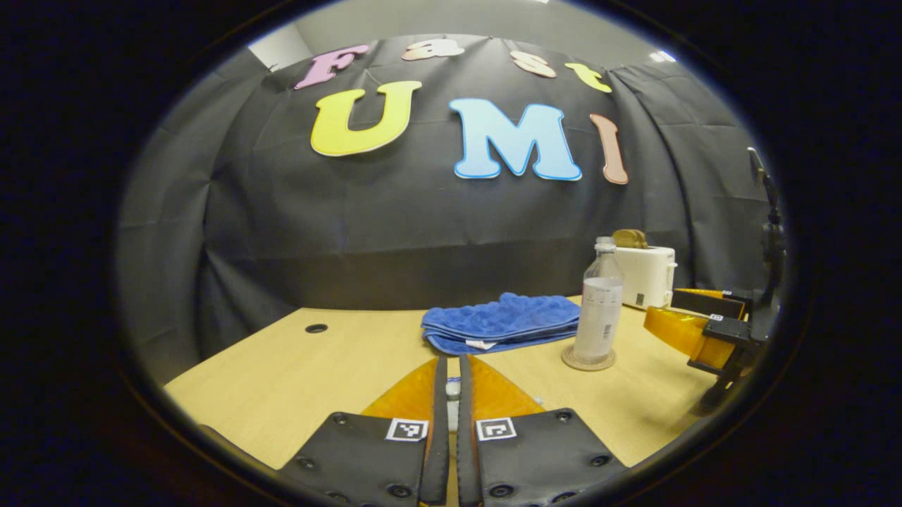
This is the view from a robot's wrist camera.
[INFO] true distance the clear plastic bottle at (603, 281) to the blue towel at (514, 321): 21.3 centimeters
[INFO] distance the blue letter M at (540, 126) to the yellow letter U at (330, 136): 63.2 centimeters
